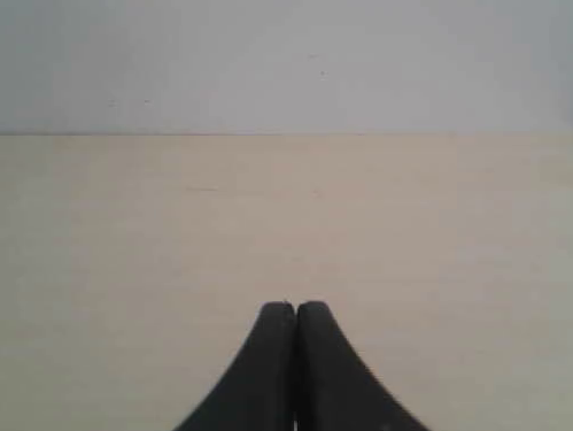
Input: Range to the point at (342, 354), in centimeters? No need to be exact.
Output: The depth is 9 centimeters.
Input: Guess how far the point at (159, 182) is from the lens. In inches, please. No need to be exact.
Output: Estimated at 23 inches.
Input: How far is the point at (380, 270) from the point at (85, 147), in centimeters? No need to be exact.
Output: Just about 38 centimeters.
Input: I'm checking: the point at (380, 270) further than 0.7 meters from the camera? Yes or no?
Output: no
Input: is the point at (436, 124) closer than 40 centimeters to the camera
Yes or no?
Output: no
